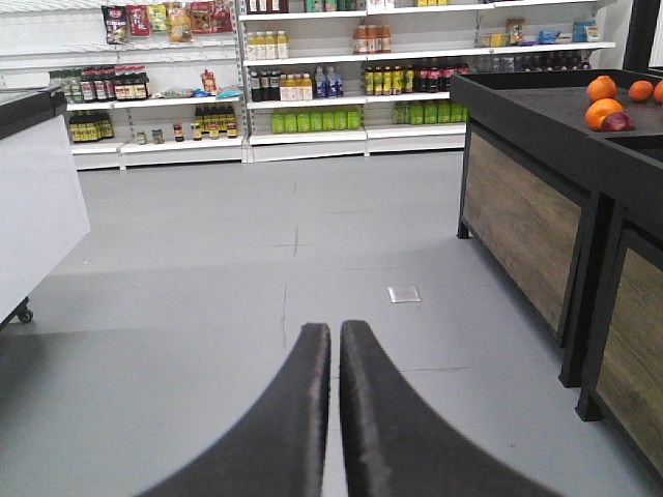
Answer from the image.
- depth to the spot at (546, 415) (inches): 54.7
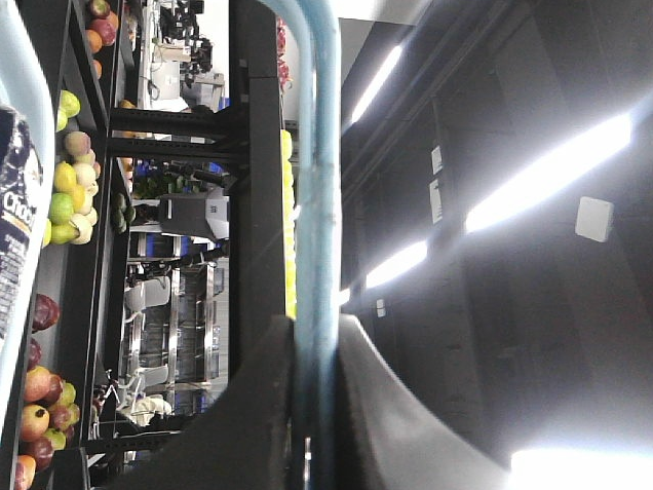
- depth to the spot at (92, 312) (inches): 63.9
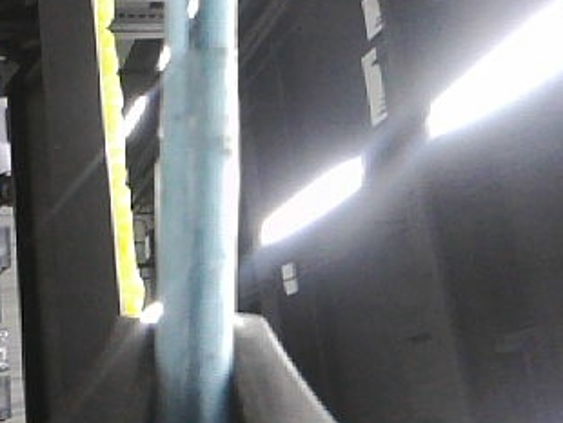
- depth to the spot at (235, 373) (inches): 4.2
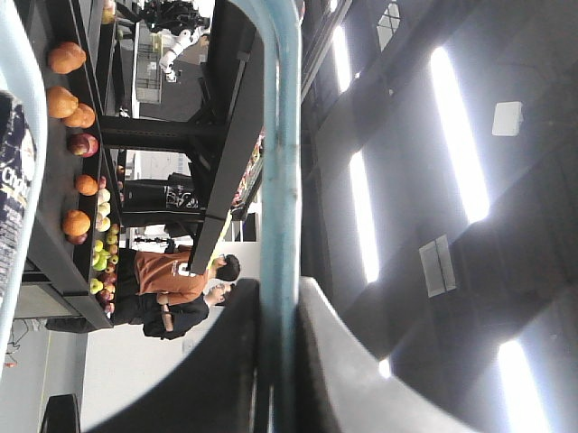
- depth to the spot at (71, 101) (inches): 51.0
